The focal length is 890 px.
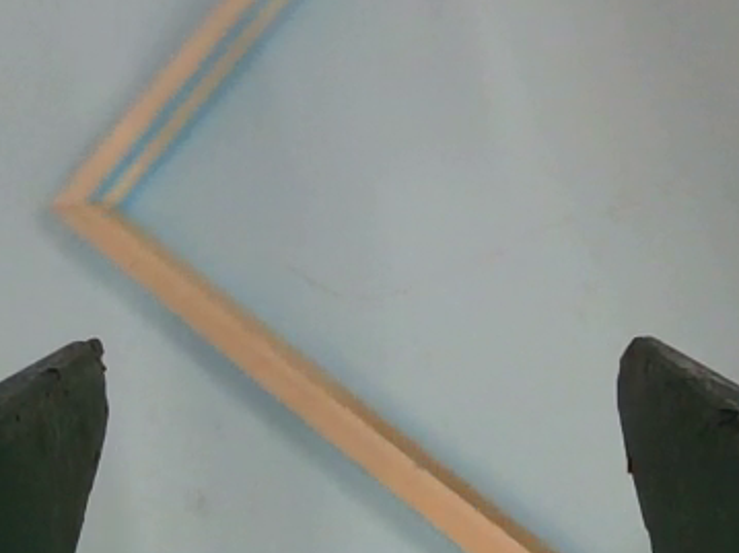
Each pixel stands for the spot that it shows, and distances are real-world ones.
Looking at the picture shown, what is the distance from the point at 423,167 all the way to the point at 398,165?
1.1cm

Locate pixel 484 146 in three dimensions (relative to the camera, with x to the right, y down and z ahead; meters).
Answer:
(0.051, -0.057, 0.388)

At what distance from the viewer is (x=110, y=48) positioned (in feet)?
1.490

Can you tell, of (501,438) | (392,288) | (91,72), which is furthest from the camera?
(91,72)

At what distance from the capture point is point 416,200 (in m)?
0.388

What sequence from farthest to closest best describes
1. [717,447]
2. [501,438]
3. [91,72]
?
1. [91,72]
2. [501,438]
3. [717,447]

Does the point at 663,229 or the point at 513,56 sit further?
the point at 513,56

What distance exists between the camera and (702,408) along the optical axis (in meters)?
0.113

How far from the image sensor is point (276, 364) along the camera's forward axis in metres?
0.365

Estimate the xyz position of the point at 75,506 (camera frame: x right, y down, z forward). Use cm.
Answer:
(-4.4, 3.5, 13.4)

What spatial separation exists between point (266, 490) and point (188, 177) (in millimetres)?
152

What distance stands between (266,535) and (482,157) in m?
0.182

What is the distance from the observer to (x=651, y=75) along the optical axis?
379 mm

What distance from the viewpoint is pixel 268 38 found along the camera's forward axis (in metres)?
0.434

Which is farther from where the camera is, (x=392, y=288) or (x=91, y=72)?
(x=91, y=72)

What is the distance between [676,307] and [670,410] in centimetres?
23.5

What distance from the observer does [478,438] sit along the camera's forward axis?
348 millimetres

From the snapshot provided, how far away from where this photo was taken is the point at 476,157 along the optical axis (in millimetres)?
387

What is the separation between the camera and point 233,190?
411mm

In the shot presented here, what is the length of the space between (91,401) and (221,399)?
239 mm

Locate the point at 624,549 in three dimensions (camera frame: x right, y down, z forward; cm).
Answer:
(9.2, 9.9, 32.3)

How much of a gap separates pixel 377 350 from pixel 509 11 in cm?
16.9

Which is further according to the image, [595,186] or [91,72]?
[91,72]
